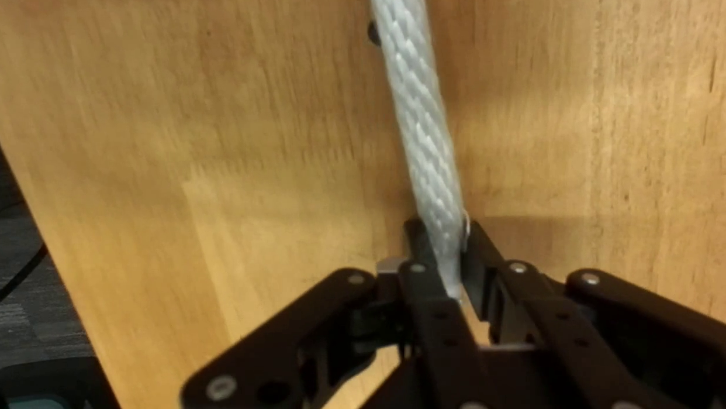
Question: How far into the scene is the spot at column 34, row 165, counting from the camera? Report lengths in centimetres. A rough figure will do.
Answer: 17 centimetres from the camera.

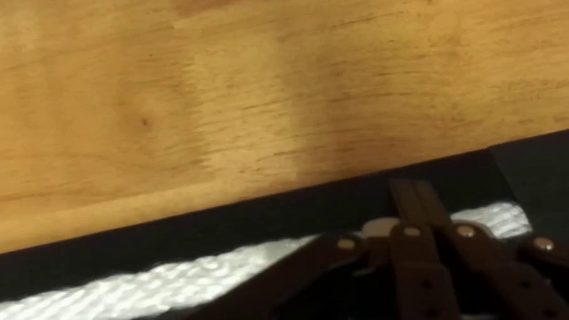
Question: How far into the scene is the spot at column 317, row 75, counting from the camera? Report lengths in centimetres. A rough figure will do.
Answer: 22 centimetres from the camera.

